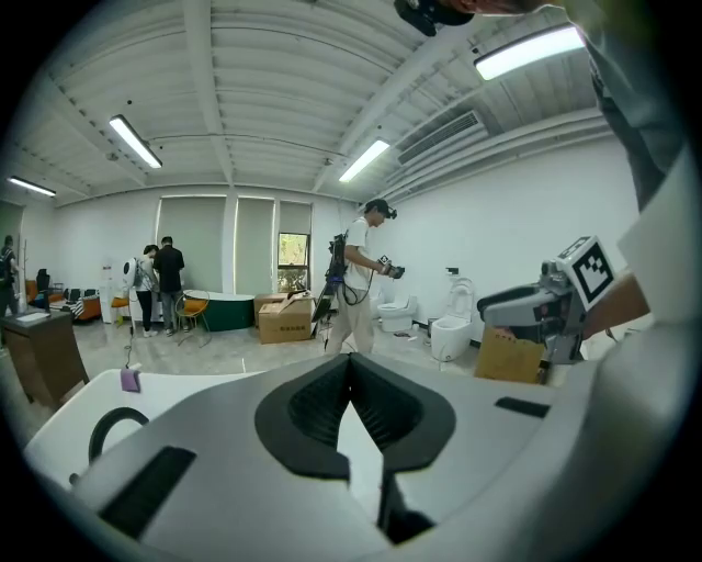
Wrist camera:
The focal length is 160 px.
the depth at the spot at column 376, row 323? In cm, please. Approx. 299.0 centimetres
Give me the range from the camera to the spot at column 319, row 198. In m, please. Approx. 3.455 metres
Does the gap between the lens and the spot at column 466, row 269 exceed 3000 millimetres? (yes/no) No
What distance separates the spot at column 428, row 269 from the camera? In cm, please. Approx. 258.1 centimetres
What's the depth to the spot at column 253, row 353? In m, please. Approx. 1.775 metres
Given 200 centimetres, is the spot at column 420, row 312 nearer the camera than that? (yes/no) No
